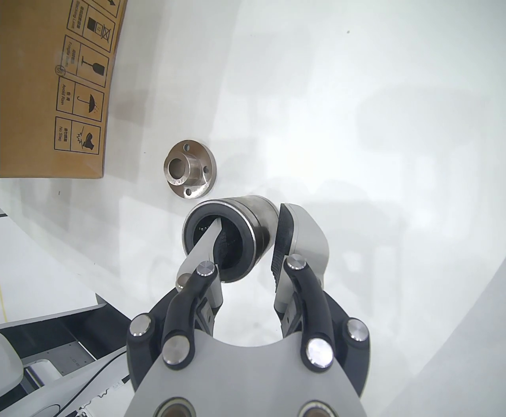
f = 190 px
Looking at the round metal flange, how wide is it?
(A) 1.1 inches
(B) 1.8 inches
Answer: (B) 1.8 inches
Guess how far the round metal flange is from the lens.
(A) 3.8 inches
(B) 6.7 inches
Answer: (B) 6.7 inches
